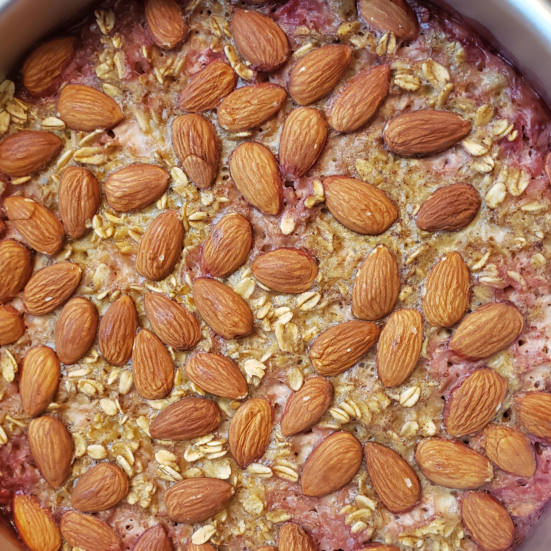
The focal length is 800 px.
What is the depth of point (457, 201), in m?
0.231
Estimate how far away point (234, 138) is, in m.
0.240
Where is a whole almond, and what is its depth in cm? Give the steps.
Pixel: (425, 133)
Endpoints: (383, 138), (472, 126)
Apparent size = √((472 - 383)² + (138 - 126)²) = 90 px
Real size ≈ 2.6 cm
Distance from the camera = focal length × real size / apparent size = 800 × 2.6 / 90 = 23.1 cm
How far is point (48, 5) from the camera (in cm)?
23.1
